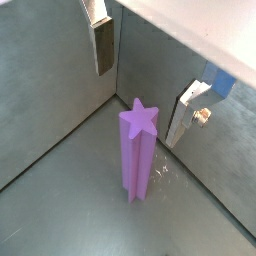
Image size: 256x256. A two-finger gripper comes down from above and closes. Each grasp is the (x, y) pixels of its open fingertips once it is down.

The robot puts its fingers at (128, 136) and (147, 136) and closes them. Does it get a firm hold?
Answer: No

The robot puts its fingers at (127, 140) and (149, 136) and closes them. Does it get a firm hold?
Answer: No

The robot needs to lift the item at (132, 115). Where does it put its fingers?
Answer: [[111, 134], [163, 141]]

